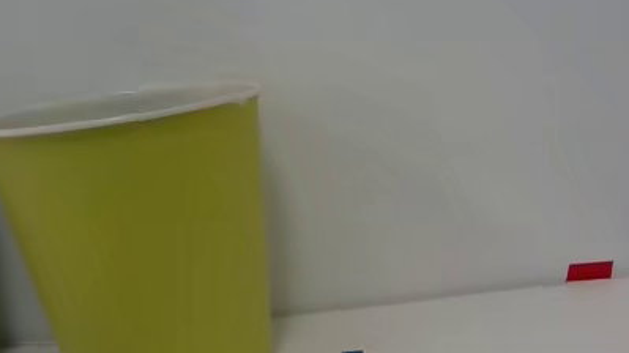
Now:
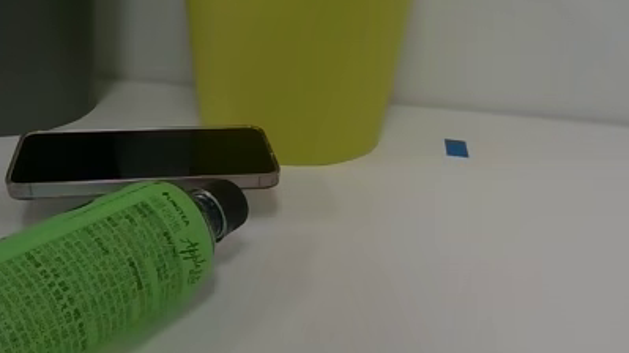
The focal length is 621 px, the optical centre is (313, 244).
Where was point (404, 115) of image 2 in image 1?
[300, 328]
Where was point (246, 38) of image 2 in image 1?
[92, 318]
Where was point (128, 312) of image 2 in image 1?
out of view
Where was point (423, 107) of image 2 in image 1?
[321, 313]
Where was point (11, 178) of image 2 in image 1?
out of view
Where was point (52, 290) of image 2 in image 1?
out of view
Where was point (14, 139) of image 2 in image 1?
out of view
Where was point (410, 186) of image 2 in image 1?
out of view
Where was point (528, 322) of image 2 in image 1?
out of view
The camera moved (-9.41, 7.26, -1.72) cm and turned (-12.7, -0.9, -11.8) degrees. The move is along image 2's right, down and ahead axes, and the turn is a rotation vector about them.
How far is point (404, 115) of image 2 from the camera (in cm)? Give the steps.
In image 1: (300, 328)
Lens distortion: small
Without the rotation = (300, 328) rotated by (12.7, 0.9, 11.8) degrees = (307, 187)
Shift in x = 307 - 404 = -97 px
Pixels from centre = 307 - 313 = -6 px
Depth = (focal length * move right - pixels from centre * move ahead) / shift = (621 * (-9.41) - (-6) * (-1.72)) / (-97) = (-5843.61 - 10.32) / (-97) = -5853.93 / (-97) = 60.3 cm
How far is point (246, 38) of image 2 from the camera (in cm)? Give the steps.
In image 1: (92, 318)
Lens distortion: small
Without the rotation = (92, 318) rotated by (12.7, 0.9, 11.8) degrees = (105, 135)
Shift in x = 105 - 246 = -141 px
Pixels from centre = 105 - 313 = -208 px
Depth = (focal length * move right - pixels from centre * move ahead) / shift = (621 * (-9.41) - (-208) * (-1.72)) / (-141) = (-5843.61 - 357.76) / (-141) = -6201.37 / (-141) = 44.0 cm
